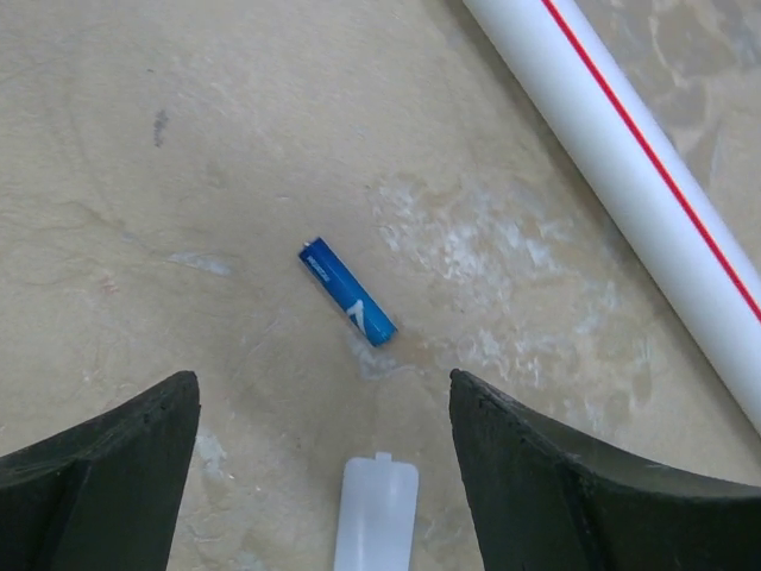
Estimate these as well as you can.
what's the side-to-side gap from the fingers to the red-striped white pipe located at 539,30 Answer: right: 6.5 cm
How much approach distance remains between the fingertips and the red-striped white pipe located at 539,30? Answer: roughly 7.9 cm
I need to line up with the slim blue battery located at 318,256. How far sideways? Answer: left: 0.2 cm
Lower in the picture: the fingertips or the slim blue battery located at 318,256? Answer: the fingertips
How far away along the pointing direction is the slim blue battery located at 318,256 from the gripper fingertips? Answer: roughly 4.9 cm
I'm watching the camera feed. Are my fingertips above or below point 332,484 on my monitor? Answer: above
